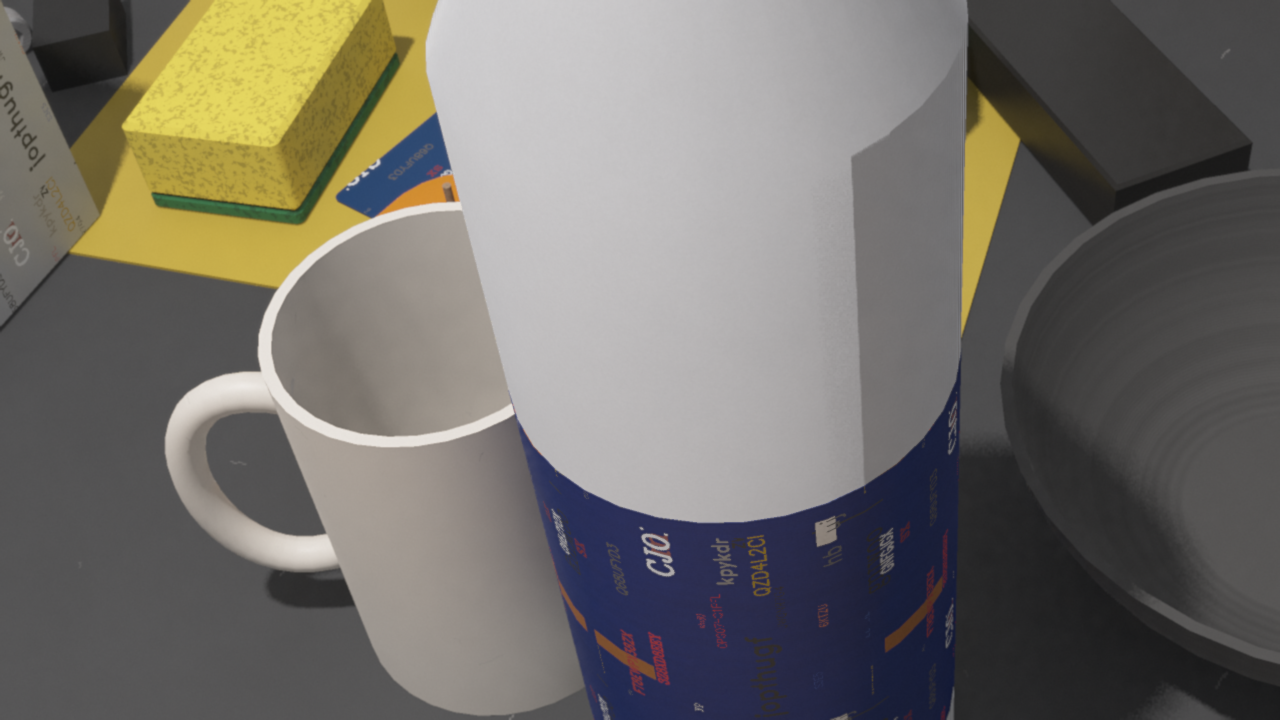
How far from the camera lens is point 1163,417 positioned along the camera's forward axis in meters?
0.505

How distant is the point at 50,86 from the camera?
2.261 ft

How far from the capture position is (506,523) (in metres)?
0.417

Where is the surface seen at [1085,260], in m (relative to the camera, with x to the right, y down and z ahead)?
(0.125, -0.028, 0.495)

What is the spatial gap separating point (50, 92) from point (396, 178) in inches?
6.43

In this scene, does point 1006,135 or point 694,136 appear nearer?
point 694,136

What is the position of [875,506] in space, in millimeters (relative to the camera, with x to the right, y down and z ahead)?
(43, 27, 321)

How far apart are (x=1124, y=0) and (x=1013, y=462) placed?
22.6 cm

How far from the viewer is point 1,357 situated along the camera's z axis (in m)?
0.591

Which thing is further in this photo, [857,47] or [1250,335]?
[1250,335]

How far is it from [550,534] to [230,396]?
114mm

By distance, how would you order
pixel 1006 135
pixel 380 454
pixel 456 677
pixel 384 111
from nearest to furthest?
pixel 380 454 → pixel 456 677 → pixel 1006 135 → pixel 384 111

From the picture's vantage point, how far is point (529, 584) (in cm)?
43.5

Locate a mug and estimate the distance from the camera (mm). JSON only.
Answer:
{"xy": [403, 501], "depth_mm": 406}

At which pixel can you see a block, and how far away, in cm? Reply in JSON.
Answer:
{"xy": [1097, 101], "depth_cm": 57.3}

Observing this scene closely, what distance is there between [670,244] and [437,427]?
9.72 inches

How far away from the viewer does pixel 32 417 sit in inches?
22.45

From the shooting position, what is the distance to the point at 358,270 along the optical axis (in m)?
0.449

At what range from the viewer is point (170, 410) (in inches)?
22.24
